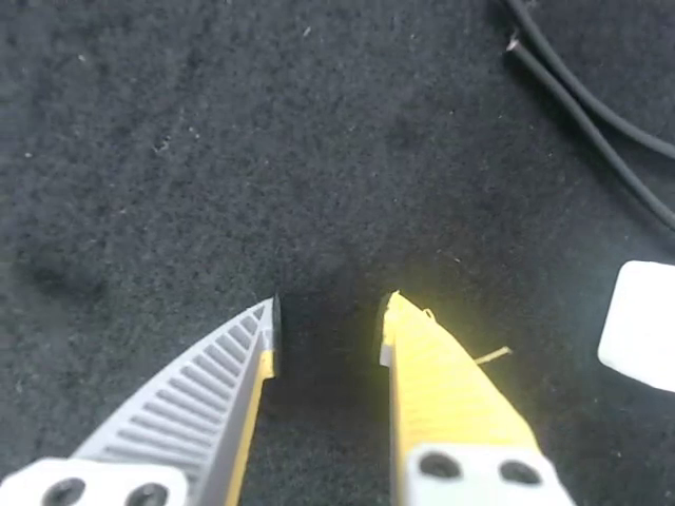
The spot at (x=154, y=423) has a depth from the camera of 7.5 centimetres.
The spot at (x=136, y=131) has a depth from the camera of 10.3 centimetres.
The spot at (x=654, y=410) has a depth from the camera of 12.9 centimetres.
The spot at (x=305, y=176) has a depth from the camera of 10.8 centimetres.
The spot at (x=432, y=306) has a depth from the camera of 11.7 centimetres.
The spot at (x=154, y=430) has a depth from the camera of 7.4 centimetres.
